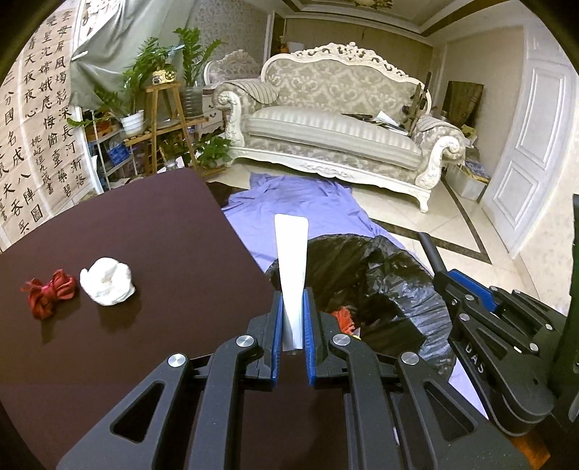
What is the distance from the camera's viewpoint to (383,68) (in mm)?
1438

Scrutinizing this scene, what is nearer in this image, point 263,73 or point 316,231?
point 316,231

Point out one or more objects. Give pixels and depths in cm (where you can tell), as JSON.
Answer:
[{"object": "dark brown table", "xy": [145, 224], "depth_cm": 21.5}, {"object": "cream sofa", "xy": [337, 123], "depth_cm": 130.0}, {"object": "red knotted cord", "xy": [49, 292]}, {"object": "white flat strip", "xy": [291, 253], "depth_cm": 13.5}, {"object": "white door", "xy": [536, 145]}, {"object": "white crumpled wad", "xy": [108, 281], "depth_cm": 12.8}]

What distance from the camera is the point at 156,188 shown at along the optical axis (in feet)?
0.901

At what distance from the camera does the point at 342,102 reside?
5.344 ft

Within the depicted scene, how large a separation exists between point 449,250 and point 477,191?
1269 millimetres

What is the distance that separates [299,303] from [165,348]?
10.4cm

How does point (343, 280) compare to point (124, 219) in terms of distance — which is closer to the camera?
point (124, 219)

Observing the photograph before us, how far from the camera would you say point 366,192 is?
1.554 meters

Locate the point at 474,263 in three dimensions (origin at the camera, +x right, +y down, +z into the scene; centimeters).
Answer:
(124.2, 13.0, 113.4)

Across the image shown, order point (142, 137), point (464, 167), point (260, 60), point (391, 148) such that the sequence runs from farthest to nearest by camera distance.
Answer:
point (260, 60), point (464, 167), point (391, 148), point (142, 137)

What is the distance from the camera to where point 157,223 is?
0.719 ft

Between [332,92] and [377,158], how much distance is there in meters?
0.851

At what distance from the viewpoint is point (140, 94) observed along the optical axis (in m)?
0.842

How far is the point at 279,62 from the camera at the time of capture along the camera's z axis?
5.215 feet

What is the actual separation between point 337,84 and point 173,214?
197.7 cm

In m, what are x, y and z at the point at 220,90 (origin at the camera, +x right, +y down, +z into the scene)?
(-0.527, -1.135, 1.292)

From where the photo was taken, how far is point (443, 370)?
7.38 inches
